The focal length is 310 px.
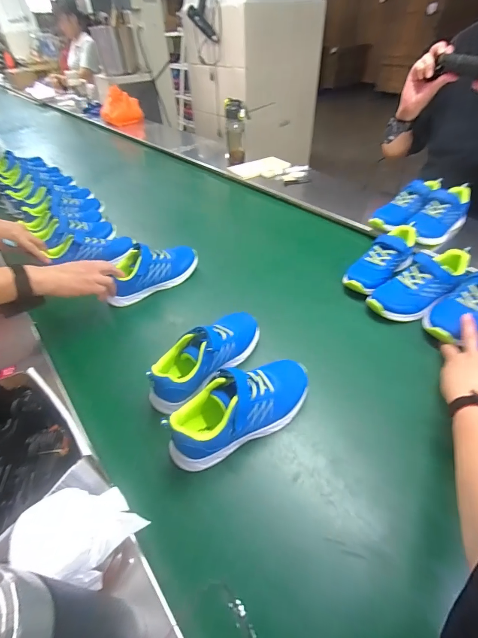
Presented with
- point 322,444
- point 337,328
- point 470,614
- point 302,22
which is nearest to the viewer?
point 470,614

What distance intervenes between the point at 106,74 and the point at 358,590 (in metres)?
2.605

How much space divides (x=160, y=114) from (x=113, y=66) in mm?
360

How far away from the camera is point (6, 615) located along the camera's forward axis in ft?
0.432

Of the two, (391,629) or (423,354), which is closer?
(391,629)

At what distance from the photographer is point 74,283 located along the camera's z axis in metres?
0.557

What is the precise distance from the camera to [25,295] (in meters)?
0.528

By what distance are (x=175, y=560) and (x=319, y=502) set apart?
0.584ft

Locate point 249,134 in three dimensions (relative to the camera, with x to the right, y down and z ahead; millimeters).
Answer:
(76, -1288, 2133)

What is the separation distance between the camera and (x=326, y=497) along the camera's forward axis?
38.1 cm

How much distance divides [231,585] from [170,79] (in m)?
2.604

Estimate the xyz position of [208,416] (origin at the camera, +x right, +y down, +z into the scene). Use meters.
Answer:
(-0.044, 0.139, 0.435)

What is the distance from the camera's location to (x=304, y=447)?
0.421 meters

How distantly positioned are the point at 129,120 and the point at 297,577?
2.011m

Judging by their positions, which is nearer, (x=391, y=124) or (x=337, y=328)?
(x=337, y=328)

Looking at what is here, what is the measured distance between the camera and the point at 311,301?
68.4cm

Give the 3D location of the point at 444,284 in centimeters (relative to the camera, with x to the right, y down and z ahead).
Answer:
(38.2, -6.3, 56.7)

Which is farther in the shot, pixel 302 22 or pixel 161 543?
pixel 302 22

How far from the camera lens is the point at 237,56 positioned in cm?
184.3

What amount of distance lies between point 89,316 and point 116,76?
2.081m

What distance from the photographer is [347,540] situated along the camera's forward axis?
353mm

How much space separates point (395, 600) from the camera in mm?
314

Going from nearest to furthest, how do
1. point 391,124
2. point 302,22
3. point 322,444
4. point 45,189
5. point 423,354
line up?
point 322,444, point 423,354, point 391,124, point 45,189, point 302,22
